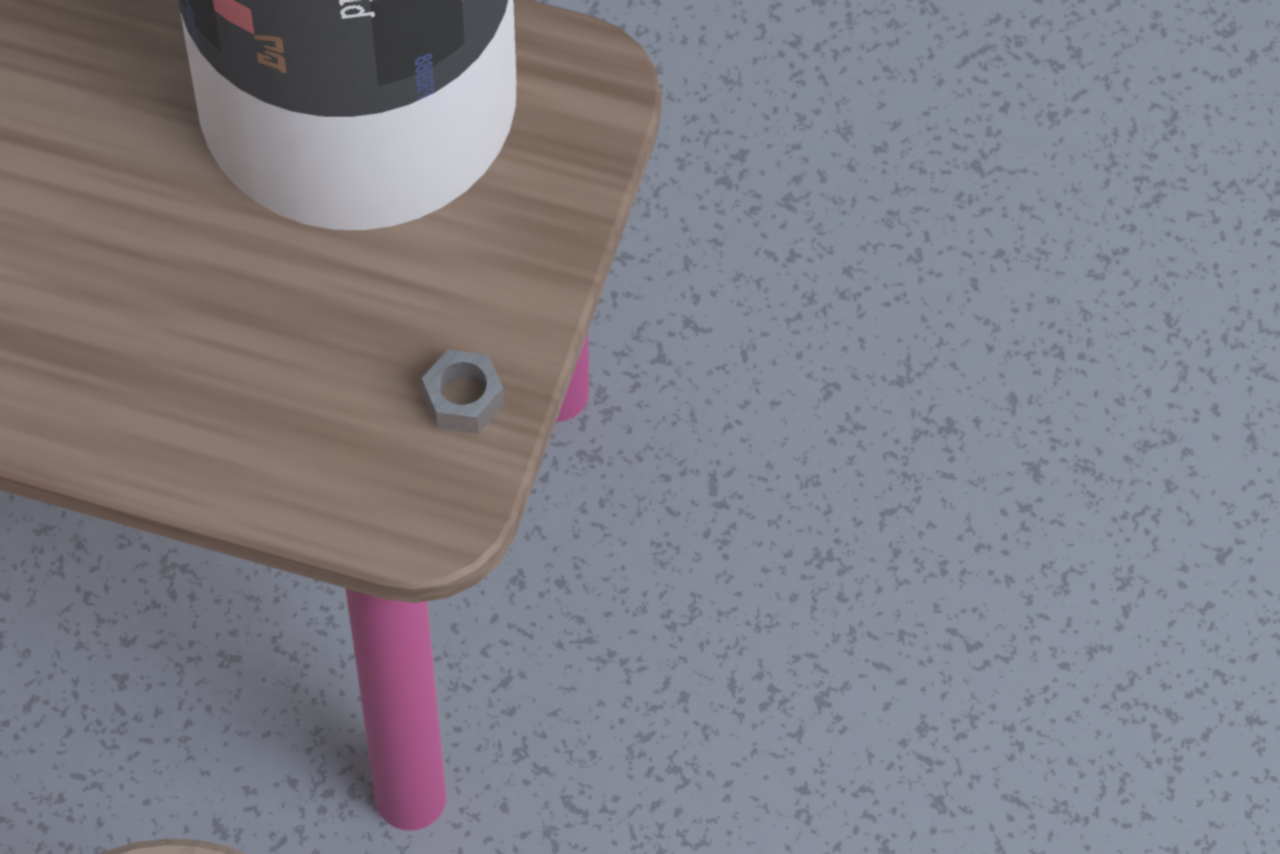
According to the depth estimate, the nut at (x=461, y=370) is 0.71 m from the camera.
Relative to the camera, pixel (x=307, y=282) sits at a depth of 0.72 m.
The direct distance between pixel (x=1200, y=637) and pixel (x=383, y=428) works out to 0.22 m.
